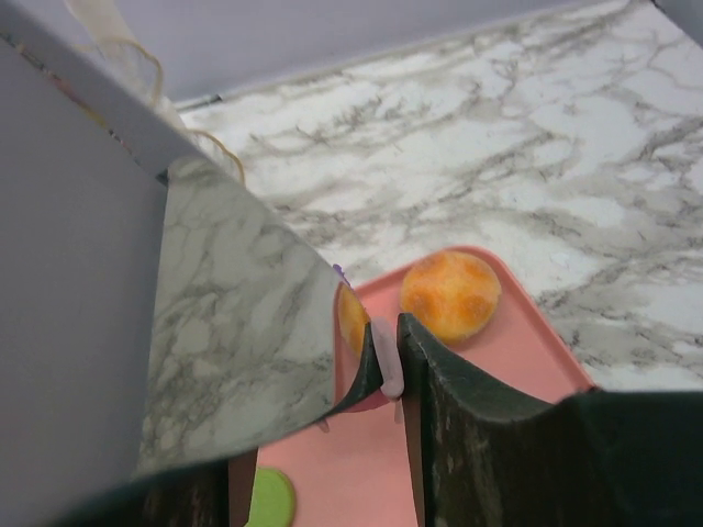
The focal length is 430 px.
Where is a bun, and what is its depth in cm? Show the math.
Position in the image: (450, 290)
Endpoints: (415, 265), (488, 320)
Apparent size = sqrt((488 - 415)^2 + (320 - 265)^2) = 91 px
Physical size ≈ 6.1 cm
Depth = focal length * physical size / apparent size = 430 * 6.1 / 91 = 28.8 cm
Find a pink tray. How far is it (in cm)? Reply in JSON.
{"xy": [349, 472], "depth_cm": 26.5}
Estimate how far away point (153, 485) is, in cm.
6.0
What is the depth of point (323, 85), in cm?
50.3
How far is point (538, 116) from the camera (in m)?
0.406
